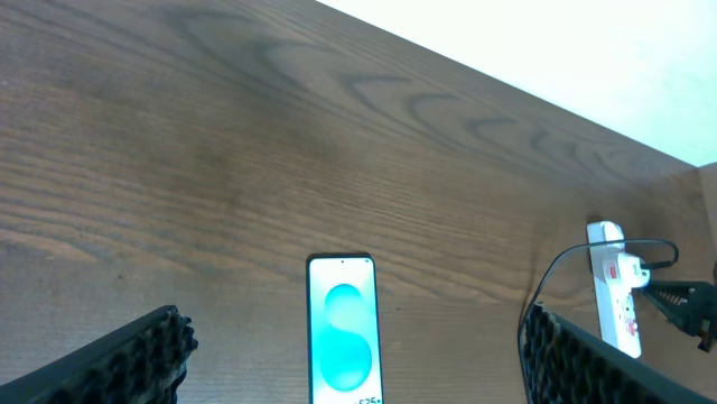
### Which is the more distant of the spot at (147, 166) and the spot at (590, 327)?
That would be the spot at (590, 327).

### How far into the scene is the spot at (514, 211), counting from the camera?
20.7 inches.

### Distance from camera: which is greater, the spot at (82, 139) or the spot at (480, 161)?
That would be the spot at (480, 161).

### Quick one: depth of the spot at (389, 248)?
Looks like 16.5 inches.

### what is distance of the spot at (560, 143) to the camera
I'd say 24.4 inches.

